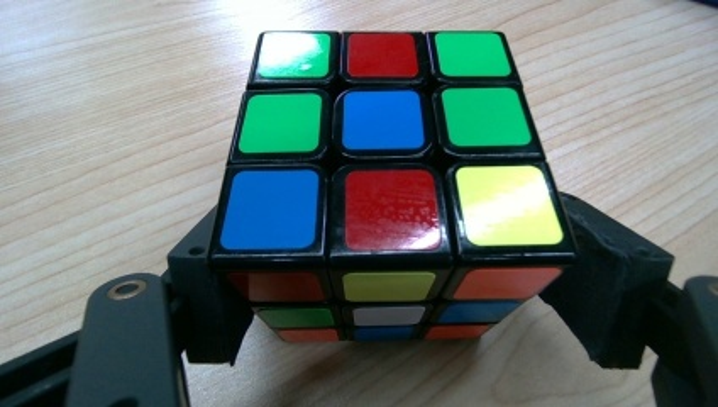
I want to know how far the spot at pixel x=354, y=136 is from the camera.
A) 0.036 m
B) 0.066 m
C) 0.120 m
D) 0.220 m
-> B
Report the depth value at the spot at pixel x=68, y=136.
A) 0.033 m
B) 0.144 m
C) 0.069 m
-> B
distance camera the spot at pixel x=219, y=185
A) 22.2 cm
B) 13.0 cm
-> B
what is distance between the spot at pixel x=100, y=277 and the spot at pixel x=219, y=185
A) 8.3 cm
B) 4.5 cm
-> B
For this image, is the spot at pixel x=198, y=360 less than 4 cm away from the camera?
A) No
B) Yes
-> A
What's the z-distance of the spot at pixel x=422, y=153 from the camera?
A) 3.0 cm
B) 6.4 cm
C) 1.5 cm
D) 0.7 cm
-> B
